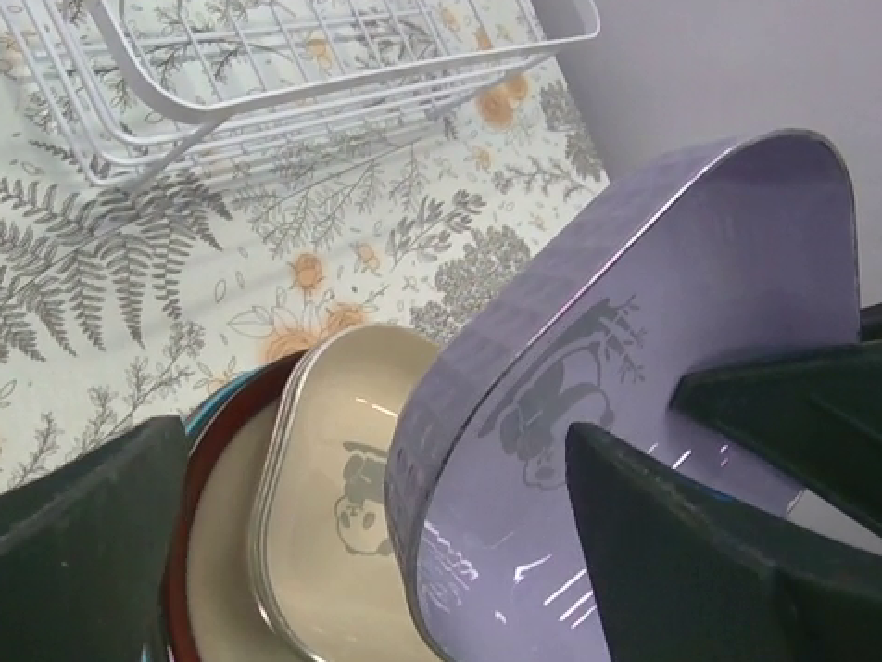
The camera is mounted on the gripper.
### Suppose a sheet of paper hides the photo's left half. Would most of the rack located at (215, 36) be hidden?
Yes.

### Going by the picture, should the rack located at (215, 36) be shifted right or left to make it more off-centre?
Left.

